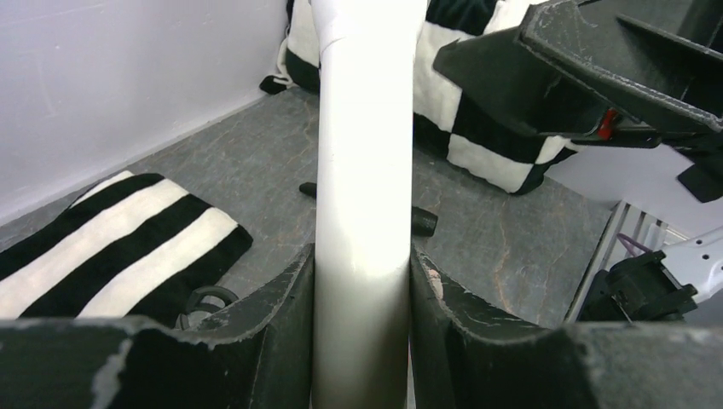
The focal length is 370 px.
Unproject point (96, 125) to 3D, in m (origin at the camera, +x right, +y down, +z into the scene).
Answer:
(-0.436, -0.129, 0.588)

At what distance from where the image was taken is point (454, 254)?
59.2 centimetres

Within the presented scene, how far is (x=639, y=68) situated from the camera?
0.13m

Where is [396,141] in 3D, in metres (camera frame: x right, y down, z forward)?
(0.009, -0.020, 0.119)

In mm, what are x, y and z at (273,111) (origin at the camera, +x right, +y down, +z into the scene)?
(-198, -199, 775)

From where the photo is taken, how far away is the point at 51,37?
19.09 inches

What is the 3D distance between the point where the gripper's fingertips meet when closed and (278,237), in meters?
0.44

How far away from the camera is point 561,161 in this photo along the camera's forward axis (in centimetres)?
74.4

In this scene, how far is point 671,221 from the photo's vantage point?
696mm

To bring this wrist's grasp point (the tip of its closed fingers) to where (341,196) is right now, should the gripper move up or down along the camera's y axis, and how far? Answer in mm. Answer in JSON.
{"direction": "up", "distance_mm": 21}

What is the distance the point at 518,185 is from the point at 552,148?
8.7cm

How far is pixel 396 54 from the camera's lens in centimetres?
12.3

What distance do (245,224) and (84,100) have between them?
30.7cm

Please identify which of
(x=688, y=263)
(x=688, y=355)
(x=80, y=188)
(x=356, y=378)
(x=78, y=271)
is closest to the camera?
(x=688, y=355)

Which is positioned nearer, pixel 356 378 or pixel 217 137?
pixel 356 378

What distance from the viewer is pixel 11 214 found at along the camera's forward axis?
546 millimetres

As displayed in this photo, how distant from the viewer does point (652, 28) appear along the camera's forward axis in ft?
0.42

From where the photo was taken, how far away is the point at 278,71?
0.82 metres

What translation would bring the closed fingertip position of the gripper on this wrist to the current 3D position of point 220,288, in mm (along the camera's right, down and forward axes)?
(-196, 93, 344)

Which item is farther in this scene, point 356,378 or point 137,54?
point 137,54

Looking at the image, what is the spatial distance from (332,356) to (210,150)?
647 mm

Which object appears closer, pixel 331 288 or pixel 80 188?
pixel 331 288

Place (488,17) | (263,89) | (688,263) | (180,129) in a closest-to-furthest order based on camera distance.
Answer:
(688,263), (488,17), (180,129), (263,89)

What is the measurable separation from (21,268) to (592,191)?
924mm

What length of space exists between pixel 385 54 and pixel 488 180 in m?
0.60

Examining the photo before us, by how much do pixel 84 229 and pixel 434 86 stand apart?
0.56m

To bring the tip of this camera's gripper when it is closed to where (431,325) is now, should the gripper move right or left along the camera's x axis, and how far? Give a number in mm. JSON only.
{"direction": "right", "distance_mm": 17}
